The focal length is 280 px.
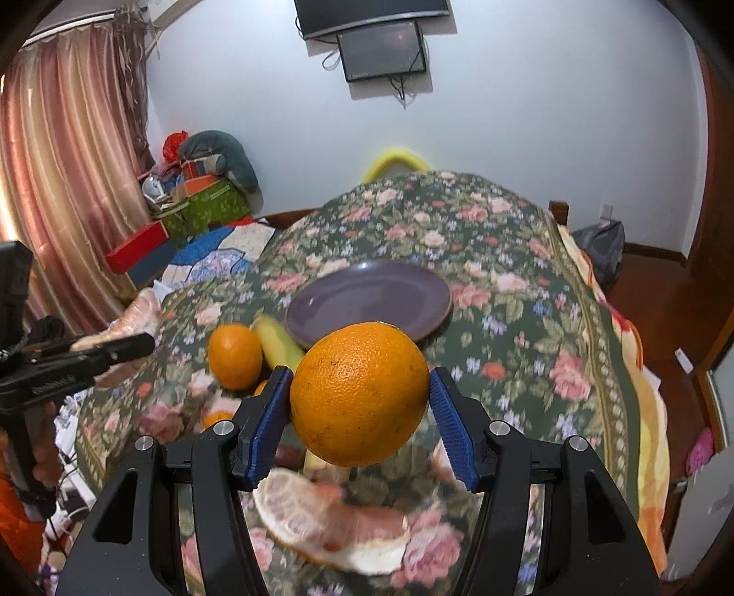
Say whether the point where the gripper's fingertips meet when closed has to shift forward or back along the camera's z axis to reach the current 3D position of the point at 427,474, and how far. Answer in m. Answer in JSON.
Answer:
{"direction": "forward", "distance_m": 0.044}

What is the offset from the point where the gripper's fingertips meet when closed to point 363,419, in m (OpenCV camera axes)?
(0.001, 0.003, -0.038)

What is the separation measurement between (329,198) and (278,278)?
1297mm

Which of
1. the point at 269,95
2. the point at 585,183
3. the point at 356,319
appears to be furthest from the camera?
the point at 269,95

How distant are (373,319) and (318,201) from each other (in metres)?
1.470

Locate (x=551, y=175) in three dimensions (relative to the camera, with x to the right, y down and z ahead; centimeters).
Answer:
(101.4, -68.0, 112.9)

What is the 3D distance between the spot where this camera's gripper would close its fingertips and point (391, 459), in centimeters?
10.1

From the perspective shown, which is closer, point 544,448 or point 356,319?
point 544,448

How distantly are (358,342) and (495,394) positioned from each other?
0.583 ft

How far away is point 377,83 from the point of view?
1.091 m

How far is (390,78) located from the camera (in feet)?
3.476

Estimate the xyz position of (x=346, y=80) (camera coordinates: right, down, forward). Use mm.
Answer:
(-60, -1081, 1058)

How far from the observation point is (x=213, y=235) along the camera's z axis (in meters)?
1.052

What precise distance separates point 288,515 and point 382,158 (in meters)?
1.509

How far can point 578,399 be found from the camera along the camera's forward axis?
19.9 centimetres

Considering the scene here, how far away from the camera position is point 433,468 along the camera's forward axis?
176 millimetres

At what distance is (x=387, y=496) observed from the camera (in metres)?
0.165

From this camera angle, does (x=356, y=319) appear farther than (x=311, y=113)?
No

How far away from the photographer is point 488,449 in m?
0.066

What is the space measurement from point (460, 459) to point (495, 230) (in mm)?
476

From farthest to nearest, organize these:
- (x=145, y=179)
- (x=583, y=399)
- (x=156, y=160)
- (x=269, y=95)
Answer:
1. (x=156, y=160)
2. (x=145, y=179)
3. (x=269, y=95)
4. (x=583, y=399)

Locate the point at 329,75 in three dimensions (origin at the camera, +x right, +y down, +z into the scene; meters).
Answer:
(-0.151, -1.177, 1.109)

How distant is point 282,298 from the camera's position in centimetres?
38.5

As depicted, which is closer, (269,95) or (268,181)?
(269,95)

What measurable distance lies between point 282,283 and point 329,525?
35.0cm

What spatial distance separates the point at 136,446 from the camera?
0.184 feet

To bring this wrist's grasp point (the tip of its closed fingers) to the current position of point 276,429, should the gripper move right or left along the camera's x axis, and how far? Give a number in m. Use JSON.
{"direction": "left", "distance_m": 0.029}
